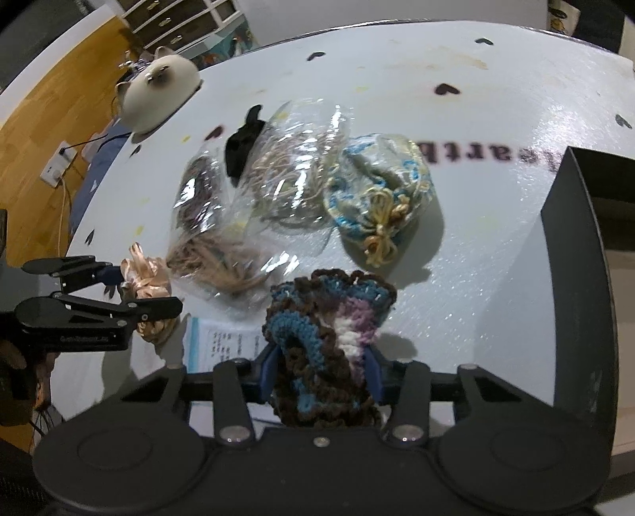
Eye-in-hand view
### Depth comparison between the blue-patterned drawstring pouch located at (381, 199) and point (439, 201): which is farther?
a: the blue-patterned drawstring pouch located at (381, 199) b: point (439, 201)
b: point (439, 201)

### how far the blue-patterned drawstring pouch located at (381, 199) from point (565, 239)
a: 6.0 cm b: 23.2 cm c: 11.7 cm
c: 11.7 cm

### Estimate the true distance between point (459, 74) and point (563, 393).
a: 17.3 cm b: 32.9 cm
b: 32.9 cm

